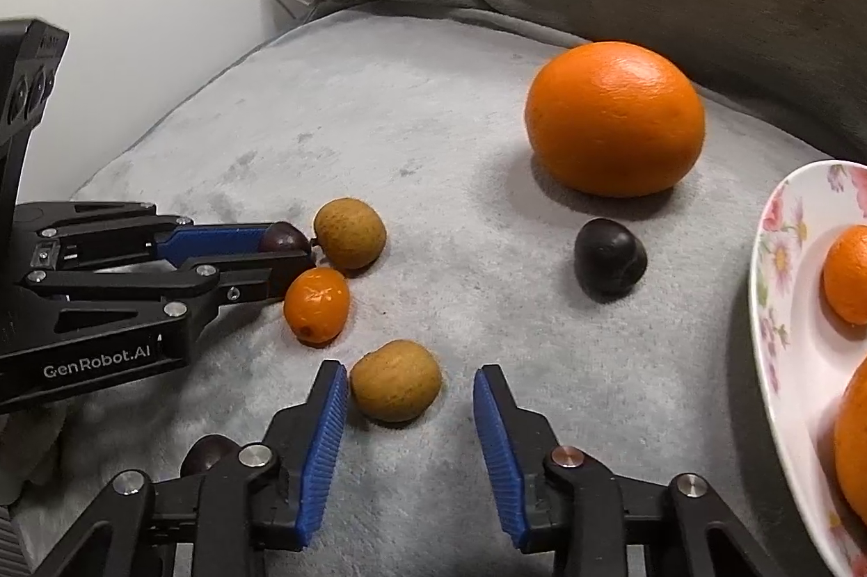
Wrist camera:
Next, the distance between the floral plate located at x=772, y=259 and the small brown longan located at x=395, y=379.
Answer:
Roughly 0.129 meters in a straight line.
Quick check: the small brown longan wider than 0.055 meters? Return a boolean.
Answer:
false
